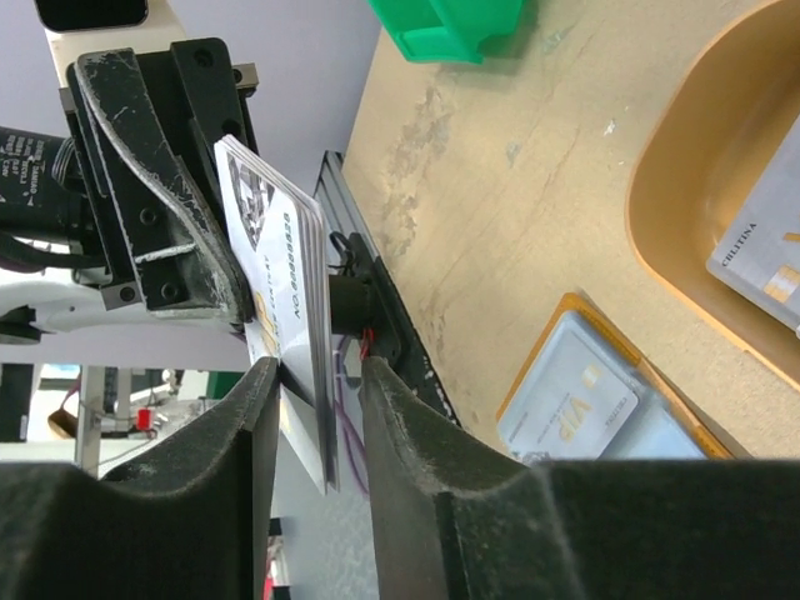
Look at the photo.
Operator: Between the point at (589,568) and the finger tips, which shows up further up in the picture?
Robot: the finger tips
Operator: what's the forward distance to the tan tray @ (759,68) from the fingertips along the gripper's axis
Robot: about 0.107 m
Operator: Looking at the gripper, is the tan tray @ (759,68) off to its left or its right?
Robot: right
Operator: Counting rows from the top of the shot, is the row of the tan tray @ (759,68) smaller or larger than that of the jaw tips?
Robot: smaller
